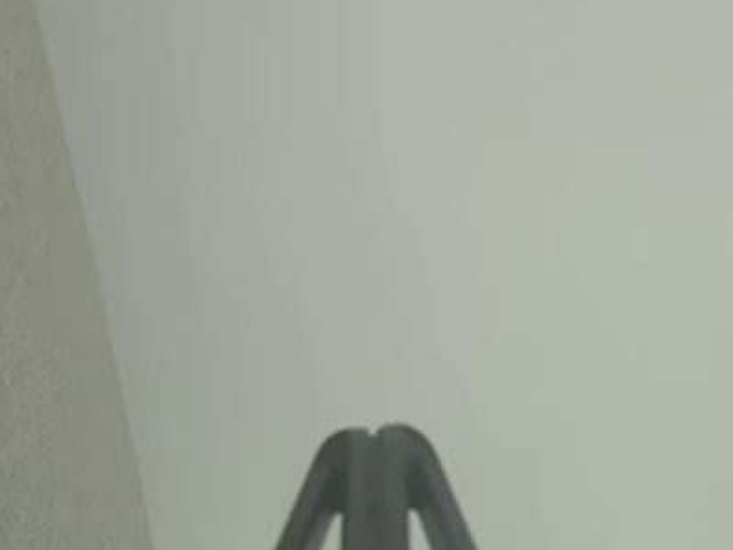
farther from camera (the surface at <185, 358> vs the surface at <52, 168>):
the surface at <185, 358>
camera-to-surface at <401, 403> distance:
70 cm
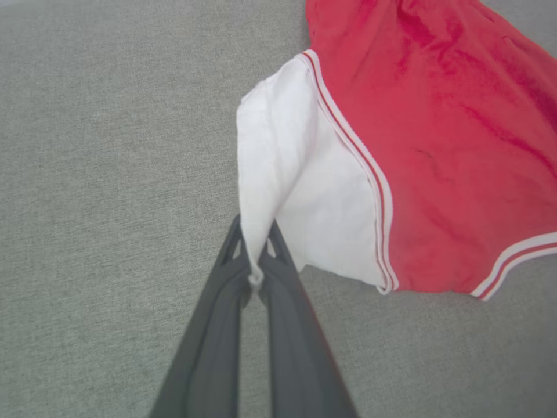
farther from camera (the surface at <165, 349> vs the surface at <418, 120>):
the surface at <418, 120>
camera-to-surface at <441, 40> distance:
26 cm
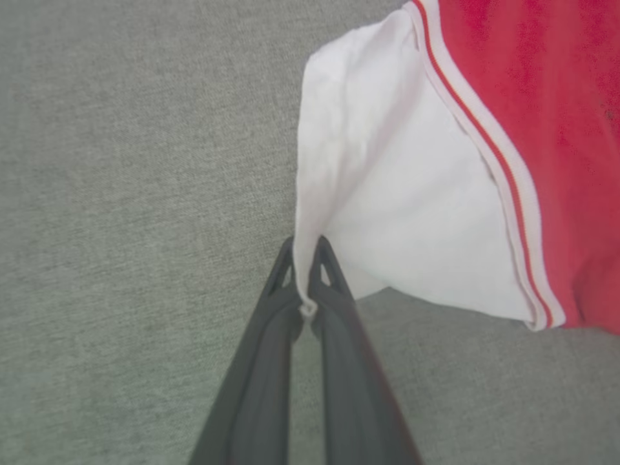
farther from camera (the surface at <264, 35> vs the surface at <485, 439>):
the surface at <264, 35>
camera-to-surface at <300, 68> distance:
15 cm
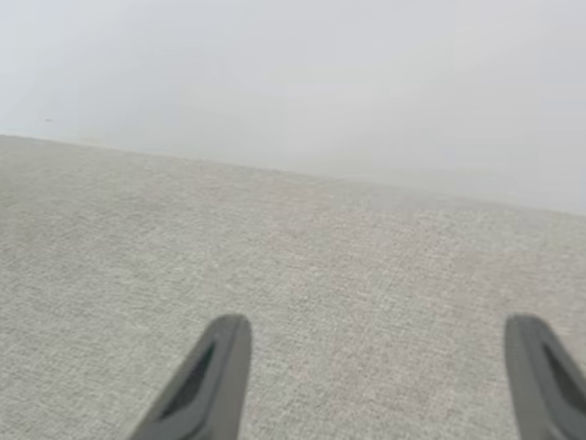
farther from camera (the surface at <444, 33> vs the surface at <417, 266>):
the surface at <444, 33>
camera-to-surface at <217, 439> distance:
9 cm
